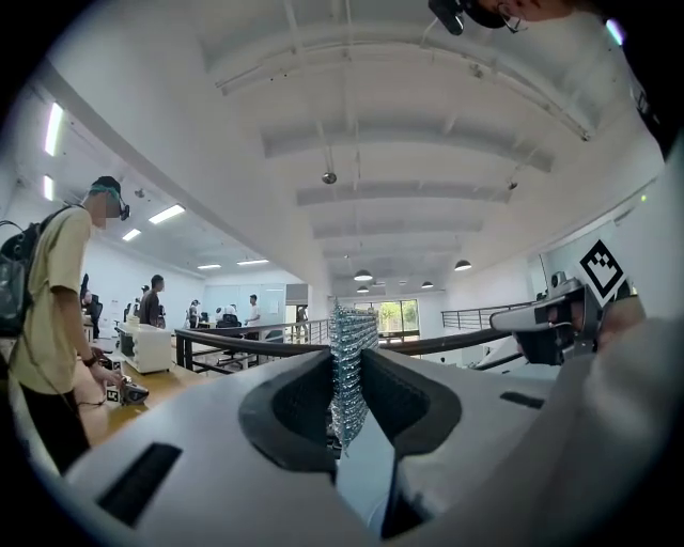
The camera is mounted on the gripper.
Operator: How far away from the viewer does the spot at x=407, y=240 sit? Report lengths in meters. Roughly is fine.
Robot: 5.22 meters
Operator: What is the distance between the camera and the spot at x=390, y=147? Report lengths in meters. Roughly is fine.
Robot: 2.33 meters
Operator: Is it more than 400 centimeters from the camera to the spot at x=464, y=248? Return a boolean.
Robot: True
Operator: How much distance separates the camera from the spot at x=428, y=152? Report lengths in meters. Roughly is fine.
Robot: 2.35 meters
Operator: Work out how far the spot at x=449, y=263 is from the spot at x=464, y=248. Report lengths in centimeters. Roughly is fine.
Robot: 99 centimeters
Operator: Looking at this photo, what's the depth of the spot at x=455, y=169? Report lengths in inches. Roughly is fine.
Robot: 105 inches
